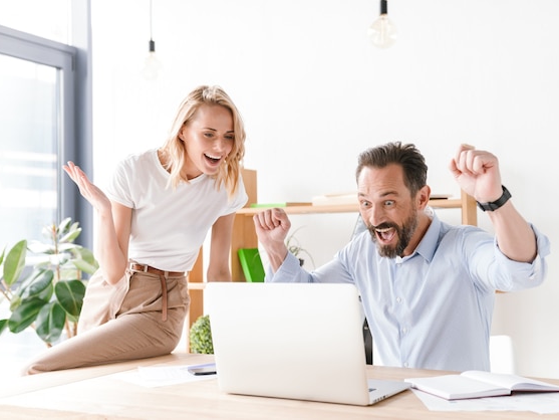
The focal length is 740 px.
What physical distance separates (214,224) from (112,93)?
1908 millimetres

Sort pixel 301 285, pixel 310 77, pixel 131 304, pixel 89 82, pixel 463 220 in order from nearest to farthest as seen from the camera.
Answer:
pixel 301 285
pixel 131 304
pixel 463 220
pixel 310 77
pixel 89 82

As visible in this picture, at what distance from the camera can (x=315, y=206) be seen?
3.30m

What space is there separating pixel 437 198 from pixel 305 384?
69.8 inches

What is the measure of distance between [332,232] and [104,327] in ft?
5.17

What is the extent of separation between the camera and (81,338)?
2147 millimetres

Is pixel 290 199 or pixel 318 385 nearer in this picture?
pixel 318 385

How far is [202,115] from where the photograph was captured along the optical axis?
94.0 inches

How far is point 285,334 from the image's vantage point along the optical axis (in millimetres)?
1442

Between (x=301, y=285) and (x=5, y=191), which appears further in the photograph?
(x=5, y=191)

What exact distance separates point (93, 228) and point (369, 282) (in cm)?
257

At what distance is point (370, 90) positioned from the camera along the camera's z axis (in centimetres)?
350

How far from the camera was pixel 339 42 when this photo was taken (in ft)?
11.8

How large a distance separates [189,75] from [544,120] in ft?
6.07

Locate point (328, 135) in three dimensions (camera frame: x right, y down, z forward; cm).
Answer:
(24, -36, 359)

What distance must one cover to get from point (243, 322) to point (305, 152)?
7.29 feet

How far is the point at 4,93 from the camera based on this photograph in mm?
3947

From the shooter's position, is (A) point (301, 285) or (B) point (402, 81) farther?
(B) point (402, 81)

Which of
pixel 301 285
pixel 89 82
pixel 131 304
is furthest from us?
pixel 89 82

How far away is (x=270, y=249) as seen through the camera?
6.86 feet

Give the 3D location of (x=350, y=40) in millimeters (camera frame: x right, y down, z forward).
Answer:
(342, -812, 3569)

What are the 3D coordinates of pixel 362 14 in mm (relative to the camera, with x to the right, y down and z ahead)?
(398, -932, 3550)

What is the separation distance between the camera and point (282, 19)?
3.73m
